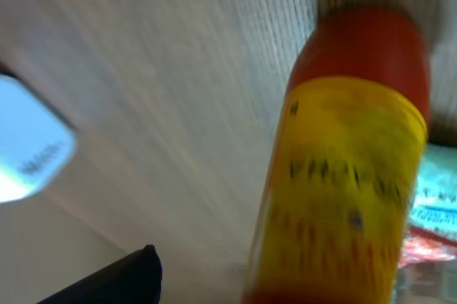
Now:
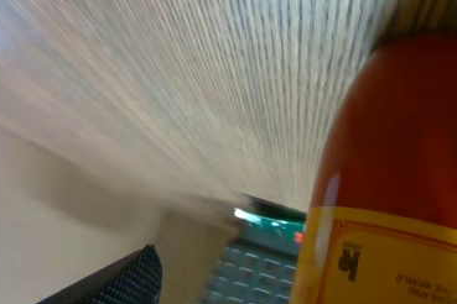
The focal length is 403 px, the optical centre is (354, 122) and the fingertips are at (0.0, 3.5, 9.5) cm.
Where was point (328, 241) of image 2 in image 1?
[285, 108]
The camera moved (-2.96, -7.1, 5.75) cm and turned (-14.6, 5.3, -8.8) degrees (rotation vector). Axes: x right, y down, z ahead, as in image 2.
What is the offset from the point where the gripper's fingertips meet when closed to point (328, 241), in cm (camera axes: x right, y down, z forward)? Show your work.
In image 1: (285, 108)
Lens distortion: small
Without the rotation = (285, 108) rotated by (14.6, -5.3, 8.8) degrees = (253, -14)
Parallax in y = -14 - 241 = -255 px
Pixels from centre = -14 - 122 = -136 px
Depth = (focal length · move down - pixels from centre · move ahead) / parallax = (403 · (-7.1) - (-136) · 5.75) / (-255) = (-2861.3 - (-782)) / (-255) = -2079.3 / (-255) = 8.2 cm
Right of the camera = (x - centre x) · depth / focal length = (328 - 354) · 8.2 / 403 = -0.5 cm
Down from the camera = (y - centre y) · depth / focal length = (241 - 122) · 8.2 / 403 = 2.4 cm
Offset = (right, down, depth) - fingertips = (-0.5, 2.4, 8.2) - (0.0, 3.5, 9.5) = (-0.5, -1.1, -1.3) cm
Would closing now pinch that exact spot? maybe
